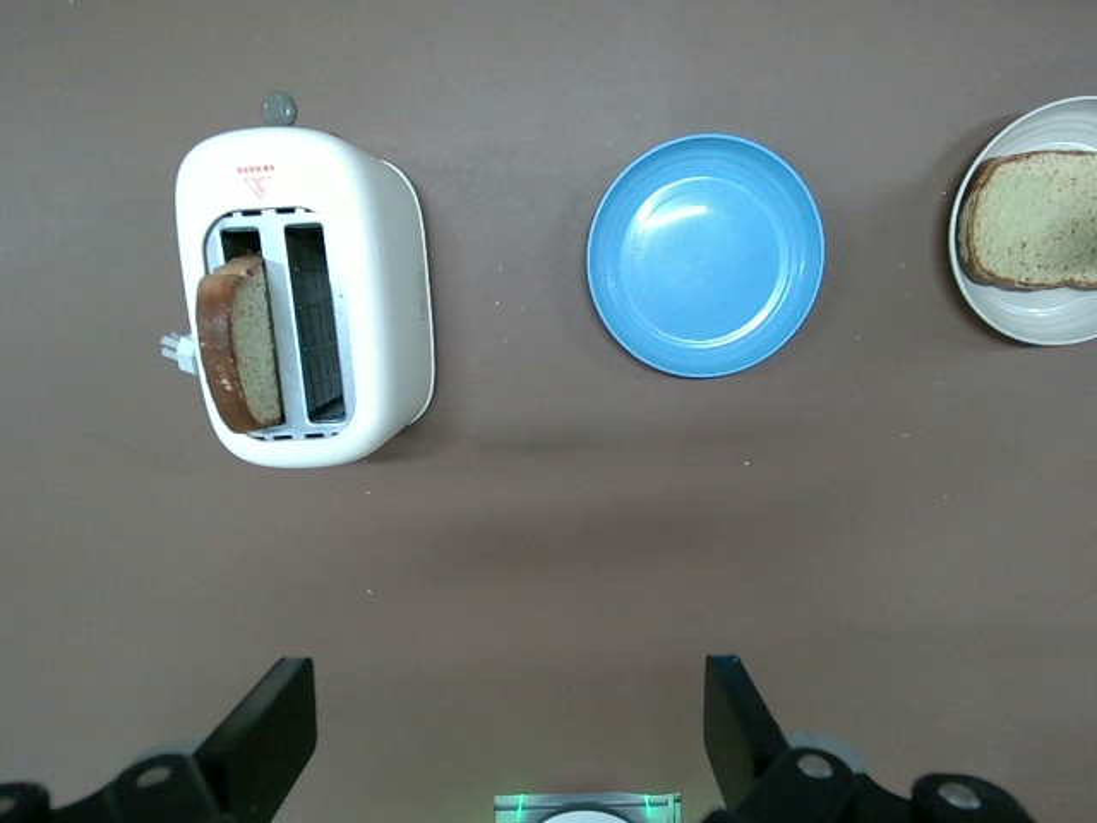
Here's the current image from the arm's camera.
1. If someone viewed this photo upside down, would the bread slice at pixel (237, 352) look lower than the toaster at pixel (292, 196) to them?
No
2. To tow the bread slice at pixel (237, 352) further from the centre of the photo, which side of it should the rope be tied to, left or right?
Left
